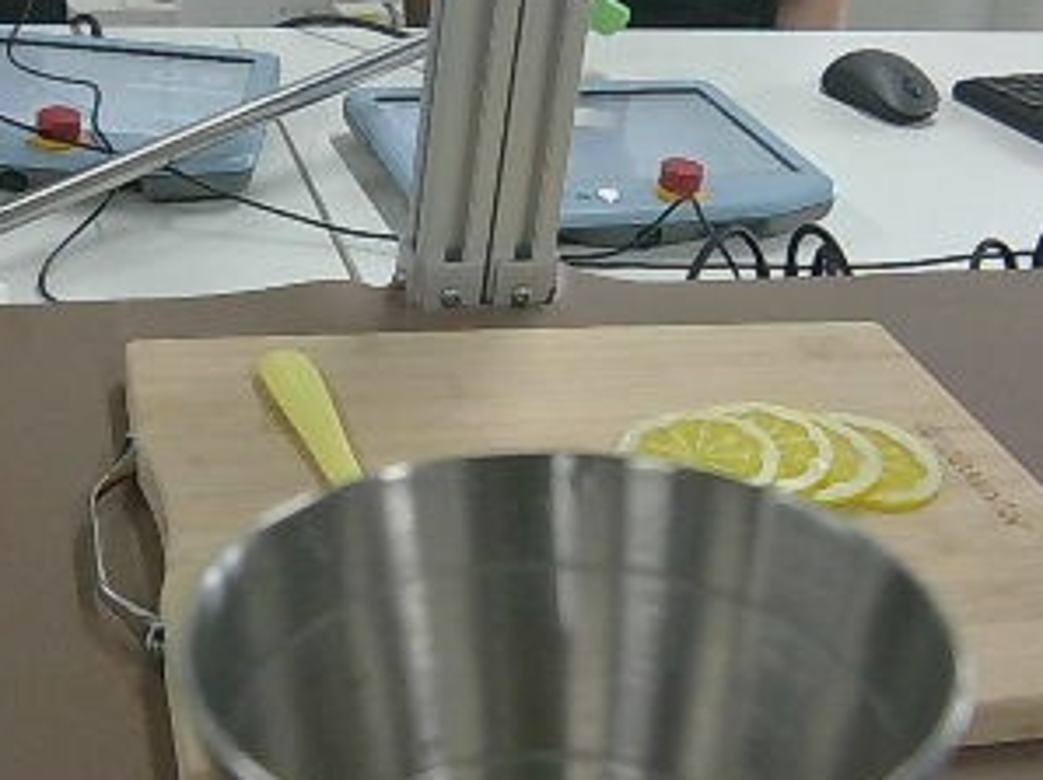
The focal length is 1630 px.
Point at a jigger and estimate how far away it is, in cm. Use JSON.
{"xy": [572, 736], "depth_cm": 13.7}
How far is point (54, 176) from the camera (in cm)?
101.1
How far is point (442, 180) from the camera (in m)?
0.685
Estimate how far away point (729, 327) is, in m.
0.699
